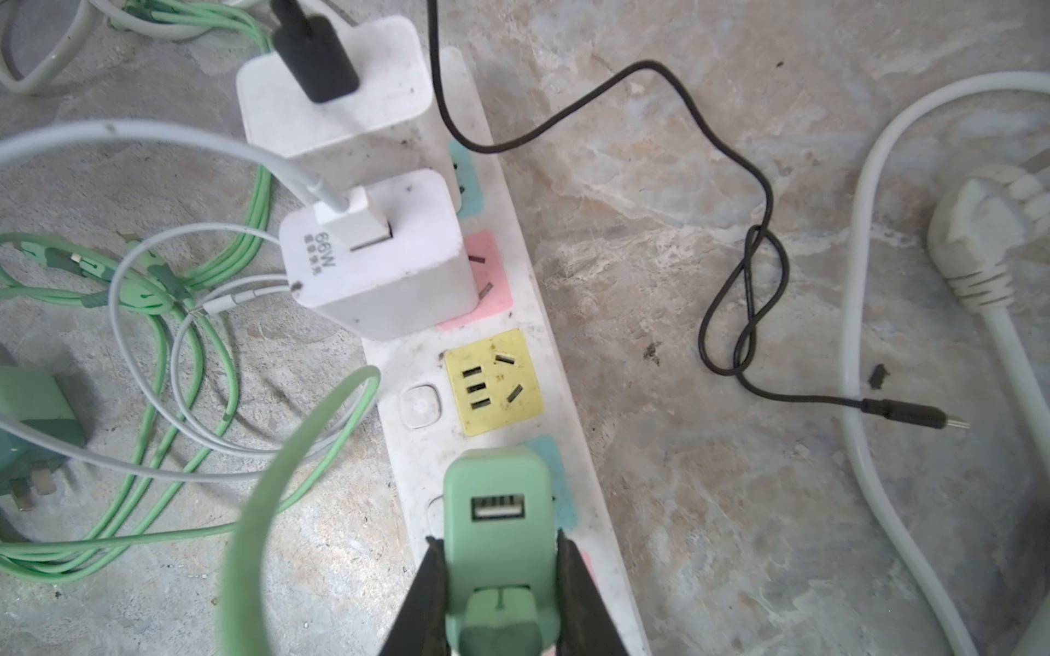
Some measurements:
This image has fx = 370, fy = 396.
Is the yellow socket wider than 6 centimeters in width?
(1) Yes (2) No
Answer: 2
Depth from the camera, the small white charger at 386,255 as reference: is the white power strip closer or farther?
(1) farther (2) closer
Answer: 1
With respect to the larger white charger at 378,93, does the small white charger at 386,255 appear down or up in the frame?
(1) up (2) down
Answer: 2
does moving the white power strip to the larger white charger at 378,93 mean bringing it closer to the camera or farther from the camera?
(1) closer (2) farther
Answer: 1
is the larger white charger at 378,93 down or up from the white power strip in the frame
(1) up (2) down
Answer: 1
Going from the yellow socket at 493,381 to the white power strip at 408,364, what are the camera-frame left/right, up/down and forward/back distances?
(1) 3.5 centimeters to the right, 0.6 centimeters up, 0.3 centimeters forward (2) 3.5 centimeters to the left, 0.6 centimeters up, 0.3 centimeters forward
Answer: 2
